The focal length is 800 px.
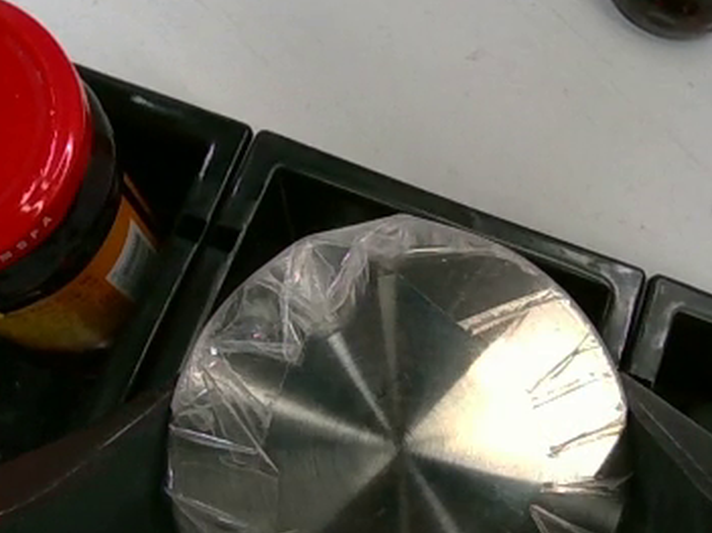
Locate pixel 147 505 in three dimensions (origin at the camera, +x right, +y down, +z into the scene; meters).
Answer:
(-0.029, 0.034, 0.114)

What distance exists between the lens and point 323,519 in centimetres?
10.6

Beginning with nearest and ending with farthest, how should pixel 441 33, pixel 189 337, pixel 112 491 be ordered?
1. pixel 112 491
2. pixel 189 337
3. pixel 441 33

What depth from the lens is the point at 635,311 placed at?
0.219 metres

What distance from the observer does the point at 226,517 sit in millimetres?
108

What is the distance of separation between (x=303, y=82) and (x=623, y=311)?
167 mm

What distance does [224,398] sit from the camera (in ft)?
0.372

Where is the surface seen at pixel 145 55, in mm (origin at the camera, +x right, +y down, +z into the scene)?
(-82, -83, 327)

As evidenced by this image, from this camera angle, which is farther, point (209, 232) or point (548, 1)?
point (548, 1)

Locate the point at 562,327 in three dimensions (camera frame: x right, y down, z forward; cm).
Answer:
(3.0, 0.9, 11.4)

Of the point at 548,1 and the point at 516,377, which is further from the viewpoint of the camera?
the point at 548,1

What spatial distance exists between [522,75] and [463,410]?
0.803 feet

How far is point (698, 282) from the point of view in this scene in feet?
0.993

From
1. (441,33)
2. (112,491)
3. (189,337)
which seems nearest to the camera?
(112,491)

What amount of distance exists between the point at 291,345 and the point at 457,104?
0.228m

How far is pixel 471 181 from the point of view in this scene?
1.030ft

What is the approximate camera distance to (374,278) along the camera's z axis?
0.381ft

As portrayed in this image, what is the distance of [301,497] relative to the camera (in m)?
0.107

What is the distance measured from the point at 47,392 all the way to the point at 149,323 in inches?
3.56

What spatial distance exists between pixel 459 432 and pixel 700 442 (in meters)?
0.033

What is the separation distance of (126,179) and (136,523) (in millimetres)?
133

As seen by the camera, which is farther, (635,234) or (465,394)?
(635,234)

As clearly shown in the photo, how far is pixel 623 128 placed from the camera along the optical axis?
12.65 inches
